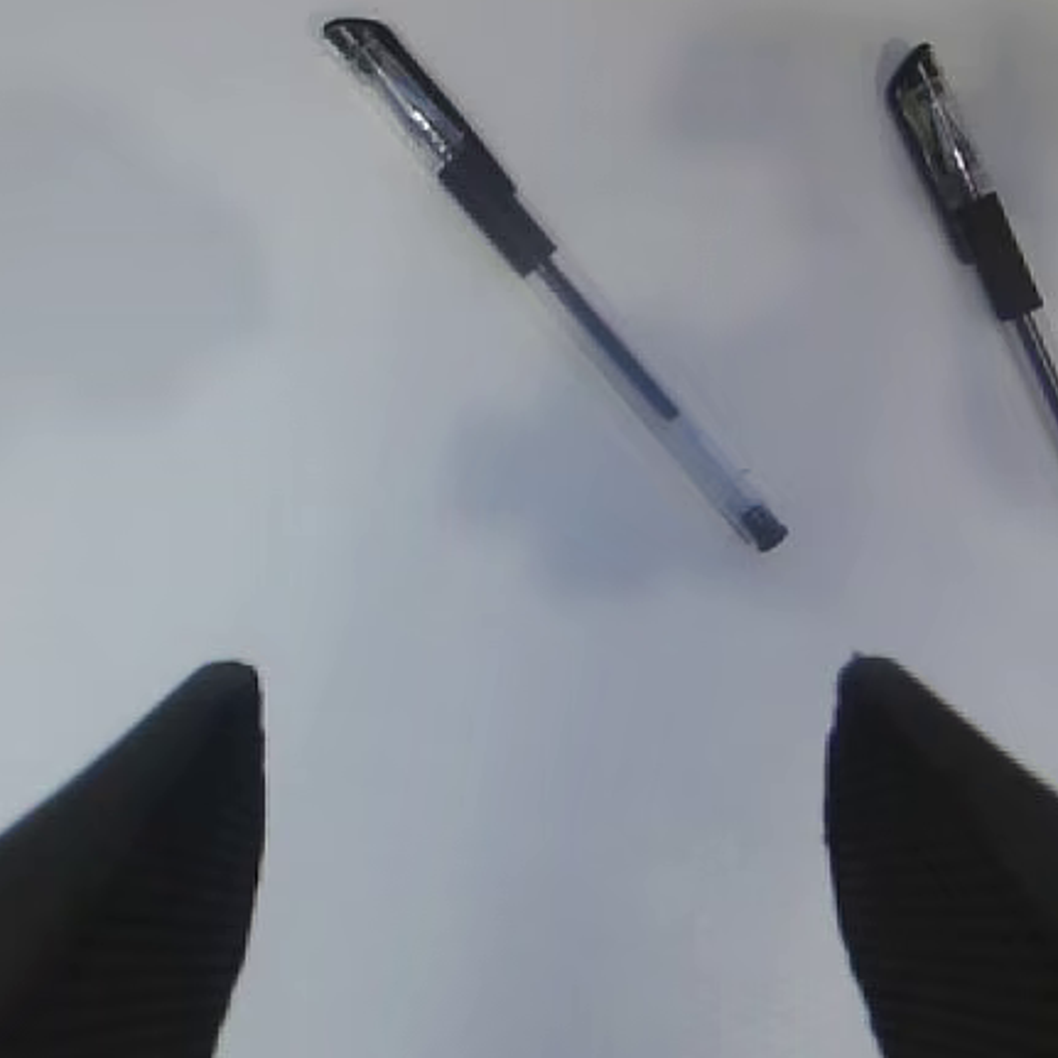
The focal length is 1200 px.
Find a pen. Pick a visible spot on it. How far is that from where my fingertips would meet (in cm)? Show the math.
Where the fingertips would meet: pixel (549, 746), depth: about 12.0 cm
Pen: pixel (381, 62), depth: about 26.1 cm
Ahead = object depth - fingertip depth = 26.1 - 12.0 = 14.1 cm
Right of the fingertips: about -3.4 cm
Down from the fingertips: about -11.1 cm
Straight-line distance = sqrt(ahead^2 + right^2 + down^2) = sqrt(14.1^2 + (-3.4)^2 + (-11.1)^2) = 18.3 cm
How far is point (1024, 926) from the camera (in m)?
0.077
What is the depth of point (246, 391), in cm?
25.6
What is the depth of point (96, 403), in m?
0.250
